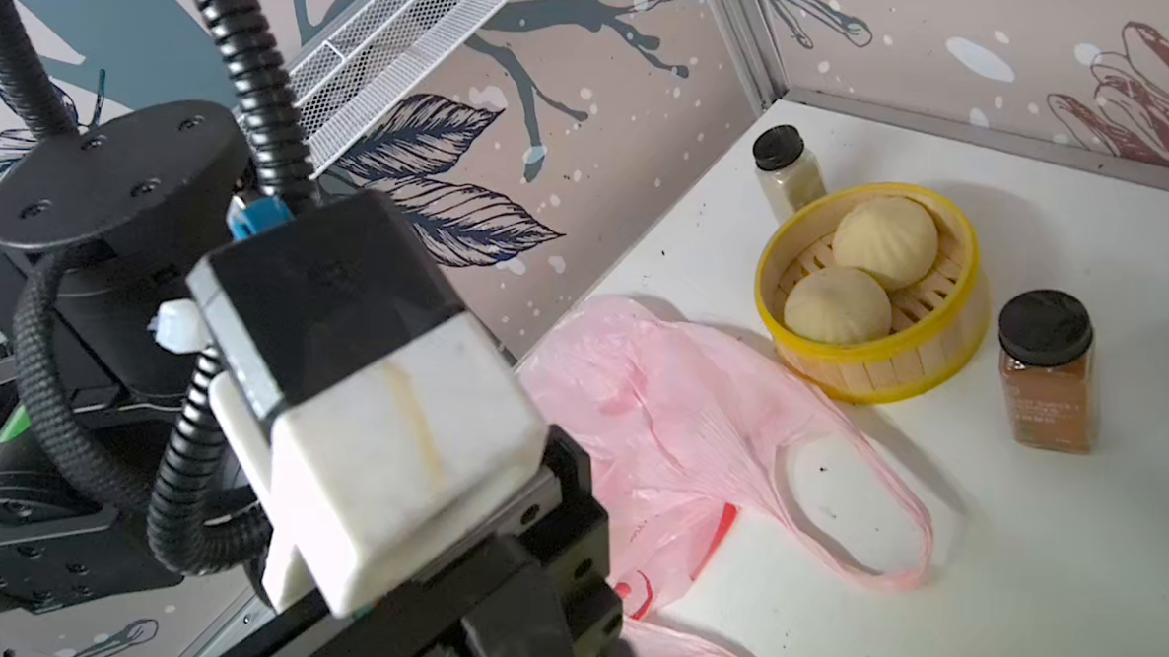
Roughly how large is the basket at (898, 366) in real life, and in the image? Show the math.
True size: about 17.0 cm
Edges: (851, 189), (891, 400)
Size in the image = sqrt((891 - 851)^2 + (400 - 189)^2) = 215 px
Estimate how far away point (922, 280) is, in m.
0.519
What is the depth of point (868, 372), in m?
0.485
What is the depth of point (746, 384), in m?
0.554
